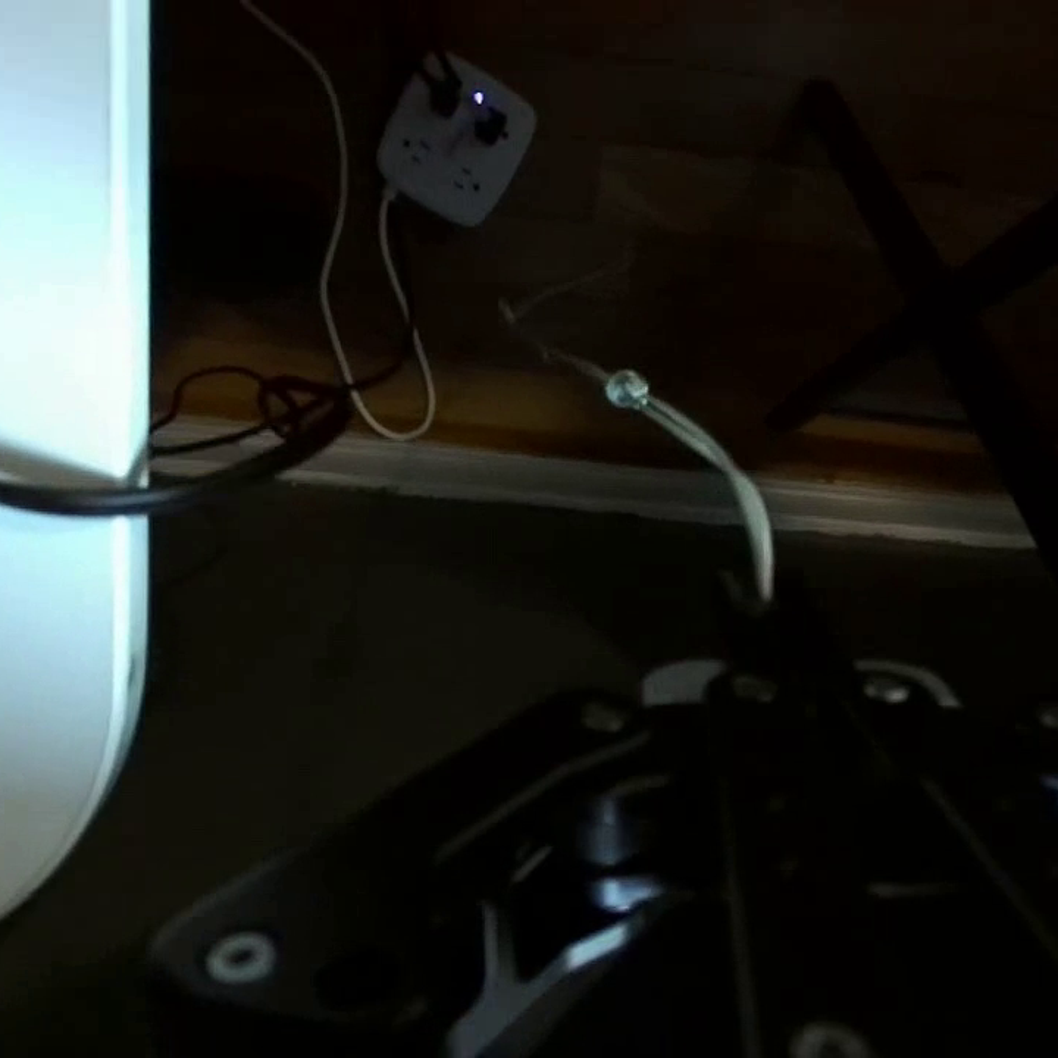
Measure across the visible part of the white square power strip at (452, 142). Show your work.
True size ≈ 10.8 cm
Edge pixels: (420, 203), (489, 77)
Size in pixels = √((489 - 420)² + (203 - 77)²) = 144 px
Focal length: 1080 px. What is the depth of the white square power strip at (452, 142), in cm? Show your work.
Depth = focal length × true size / size in pixels = 1080 × 10.8 / 144 = 81.0 cm
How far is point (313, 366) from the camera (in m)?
0.92
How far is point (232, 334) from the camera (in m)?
0.90
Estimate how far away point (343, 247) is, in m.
0.88
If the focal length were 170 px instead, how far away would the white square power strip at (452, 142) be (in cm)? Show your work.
Depth = focal length × true size / size in pixels = 170 × 10.8 / 144 = 12.8 cm
